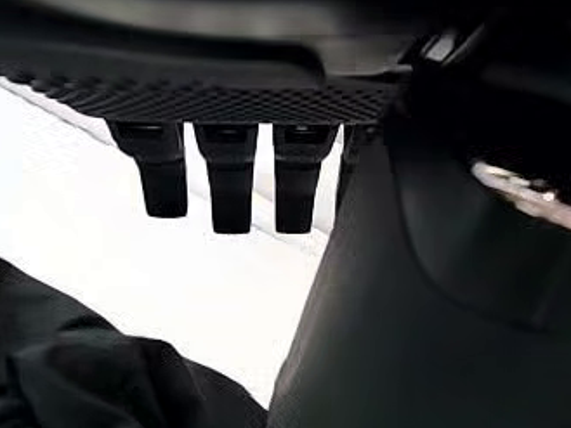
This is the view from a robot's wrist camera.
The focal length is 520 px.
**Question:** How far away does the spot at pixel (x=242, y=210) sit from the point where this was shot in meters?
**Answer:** About 0.172 metres.

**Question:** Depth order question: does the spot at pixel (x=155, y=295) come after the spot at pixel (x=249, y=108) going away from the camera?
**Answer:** Yes.

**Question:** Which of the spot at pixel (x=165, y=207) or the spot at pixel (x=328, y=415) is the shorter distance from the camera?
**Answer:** The spot at pixel (x=328, y=415).

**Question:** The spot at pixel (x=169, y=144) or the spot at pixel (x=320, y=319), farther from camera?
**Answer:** The spot at pixel (x=169, y=144).

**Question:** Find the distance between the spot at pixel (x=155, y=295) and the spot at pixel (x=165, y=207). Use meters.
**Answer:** About 0.301 metres.

